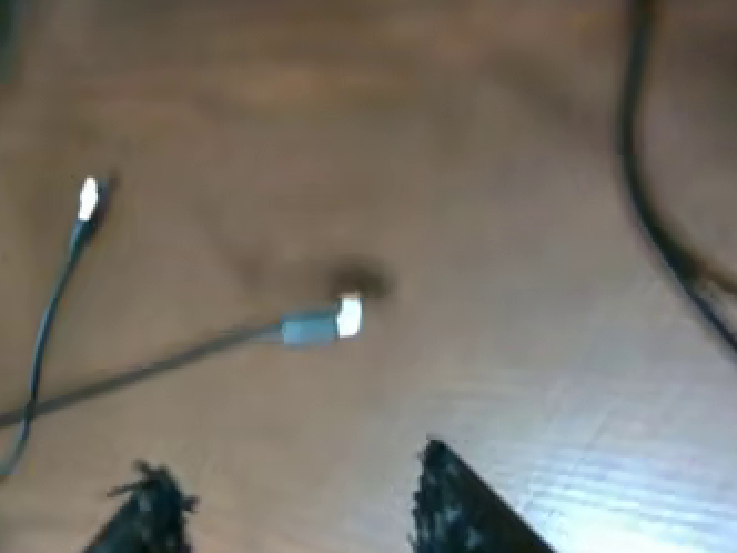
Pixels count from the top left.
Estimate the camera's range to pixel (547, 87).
8 in

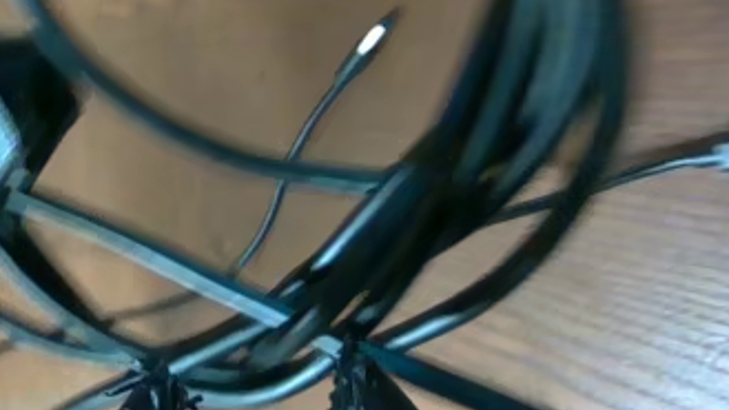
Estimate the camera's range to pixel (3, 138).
4 in

